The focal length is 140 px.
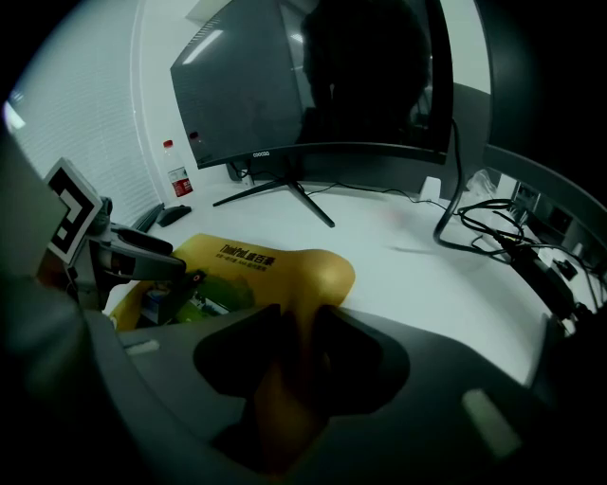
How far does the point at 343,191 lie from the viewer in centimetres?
32.7

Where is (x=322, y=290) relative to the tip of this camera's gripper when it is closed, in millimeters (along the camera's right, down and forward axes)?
(23, -10, 8)

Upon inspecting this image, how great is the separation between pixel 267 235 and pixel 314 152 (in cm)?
15.2

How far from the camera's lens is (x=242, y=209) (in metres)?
0.301

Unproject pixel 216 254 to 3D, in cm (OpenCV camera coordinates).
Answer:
(-12.1, 2.2, 18.2)

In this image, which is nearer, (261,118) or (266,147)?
(261,118)

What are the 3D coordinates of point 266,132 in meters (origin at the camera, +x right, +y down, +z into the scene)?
(-0.066, -0.194, 0.221)

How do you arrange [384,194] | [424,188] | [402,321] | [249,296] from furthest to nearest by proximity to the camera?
[384,194], [424,188], [249,296], [402,321]

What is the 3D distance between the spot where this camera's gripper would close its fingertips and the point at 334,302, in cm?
3.4

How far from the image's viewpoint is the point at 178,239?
23.4cm

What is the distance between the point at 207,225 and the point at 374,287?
1.000ft

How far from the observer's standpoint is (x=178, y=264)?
0.137 metres

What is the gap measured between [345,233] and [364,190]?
18.7 centimetres

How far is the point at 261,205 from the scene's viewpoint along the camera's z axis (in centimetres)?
30.9

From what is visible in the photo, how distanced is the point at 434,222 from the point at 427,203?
77 mm

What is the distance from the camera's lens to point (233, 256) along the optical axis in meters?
0.176

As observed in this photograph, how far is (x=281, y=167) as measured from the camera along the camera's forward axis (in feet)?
1.170

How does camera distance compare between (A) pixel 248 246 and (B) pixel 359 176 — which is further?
(B) pixel 359 176

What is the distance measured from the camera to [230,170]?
1.552 ft

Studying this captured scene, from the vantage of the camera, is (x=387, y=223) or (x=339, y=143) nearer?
(x=339, y=143)

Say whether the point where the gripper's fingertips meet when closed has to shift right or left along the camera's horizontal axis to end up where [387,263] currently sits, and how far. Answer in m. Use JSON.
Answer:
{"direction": "right", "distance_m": 0.099}

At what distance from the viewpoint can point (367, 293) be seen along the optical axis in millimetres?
119

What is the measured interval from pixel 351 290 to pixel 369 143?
18.8cm

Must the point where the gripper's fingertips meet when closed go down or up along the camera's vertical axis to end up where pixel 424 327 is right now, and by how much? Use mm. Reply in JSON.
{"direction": "down", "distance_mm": 18}

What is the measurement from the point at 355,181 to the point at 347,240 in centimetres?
19.8

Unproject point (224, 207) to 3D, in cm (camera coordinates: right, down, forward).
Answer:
(-19.7, -7.7, 32.8)

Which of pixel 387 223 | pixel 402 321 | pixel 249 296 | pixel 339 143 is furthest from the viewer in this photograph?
pixel 387 223
